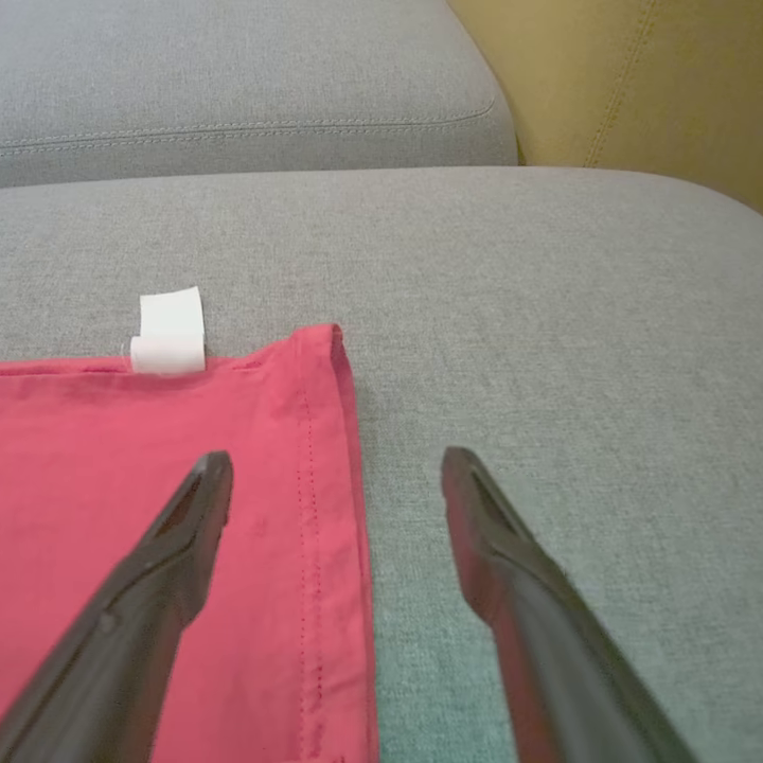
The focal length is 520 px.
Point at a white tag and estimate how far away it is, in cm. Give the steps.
Location: (170, 329)
Edge pixels: (134, 336), (203, 328)
Span in pixels = sqrt((203 - 134)^2 + (336 - 328)^2) = 69 px
Physical span ≈ 2.7 cm
Distance = focal length * physical span / span in pixels = 520 * 2.7 / 69 = 20.3 cm
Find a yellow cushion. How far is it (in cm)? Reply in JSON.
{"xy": [709, 86], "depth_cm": 37.0}
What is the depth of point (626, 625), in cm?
15.0
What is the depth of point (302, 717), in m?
0.130
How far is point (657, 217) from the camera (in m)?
0.287
